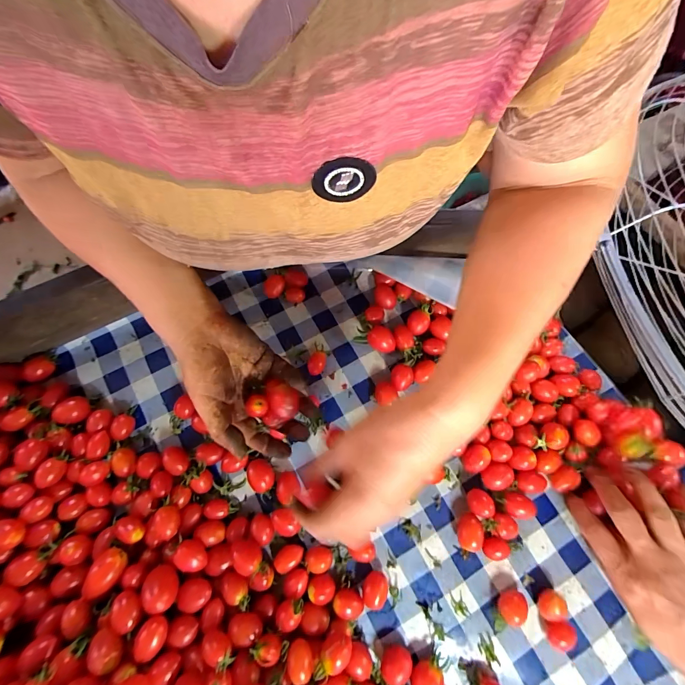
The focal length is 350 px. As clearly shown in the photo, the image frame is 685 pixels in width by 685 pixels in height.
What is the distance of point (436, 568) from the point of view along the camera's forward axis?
0.36m

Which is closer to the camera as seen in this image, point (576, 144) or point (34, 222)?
point (576, 144)

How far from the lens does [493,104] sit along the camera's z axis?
17.5 cm

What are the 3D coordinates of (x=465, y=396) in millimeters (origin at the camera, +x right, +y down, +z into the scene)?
(77, 33, 223)

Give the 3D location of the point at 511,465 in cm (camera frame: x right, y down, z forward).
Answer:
(17.6, 12.8, 37.3)

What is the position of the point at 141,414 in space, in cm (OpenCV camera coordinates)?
(-22.4, 7.9, 38.5)

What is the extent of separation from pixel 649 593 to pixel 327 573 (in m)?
0.27

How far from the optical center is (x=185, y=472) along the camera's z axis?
36.4 cm

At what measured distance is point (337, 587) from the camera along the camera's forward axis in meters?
0.34

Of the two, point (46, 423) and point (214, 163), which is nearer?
point (214, 163)

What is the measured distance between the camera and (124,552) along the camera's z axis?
32.3 cm

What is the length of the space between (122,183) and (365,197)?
6.01 inches

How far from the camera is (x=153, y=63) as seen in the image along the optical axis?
161mm

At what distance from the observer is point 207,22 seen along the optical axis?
0.15 m

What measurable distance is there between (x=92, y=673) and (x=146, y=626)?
4.6 cm

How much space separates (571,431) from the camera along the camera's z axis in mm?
381

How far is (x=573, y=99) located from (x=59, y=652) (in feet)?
1.73

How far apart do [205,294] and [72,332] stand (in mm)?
196

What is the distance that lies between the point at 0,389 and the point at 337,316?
0.36 m

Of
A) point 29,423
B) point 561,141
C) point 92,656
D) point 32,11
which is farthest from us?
point 29,423

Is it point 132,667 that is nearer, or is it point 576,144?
point 576,144

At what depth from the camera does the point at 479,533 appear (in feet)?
1.15

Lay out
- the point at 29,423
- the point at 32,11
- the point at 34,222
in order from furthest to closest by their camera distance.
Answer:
1. the point at 34,222
2. the point at 29,423
3. the point at 32,11
